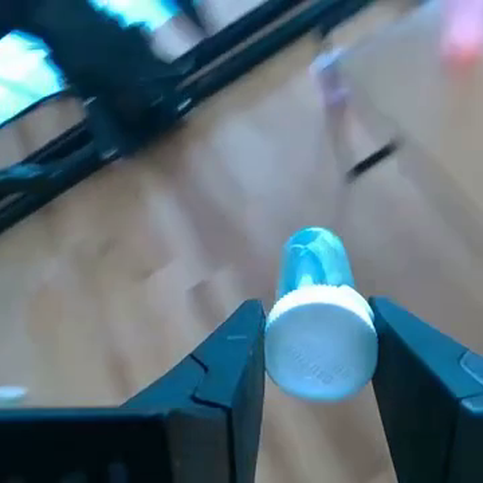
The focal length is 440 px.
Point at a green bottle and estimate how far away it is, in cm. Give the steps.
Position in the image: (311, 311)
Edges: (269, 313), (373, 313)
Apparent size = 373 - 269 = 104 px
True size ≈ 2.3 cm
Depth = focal length * true size / apparent size = 440 * 2.3 / 104 = 9.7 cm
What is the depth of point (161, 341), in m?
0.428
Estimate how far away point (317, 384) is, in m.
0.098
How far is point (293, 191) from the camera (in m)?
0.460
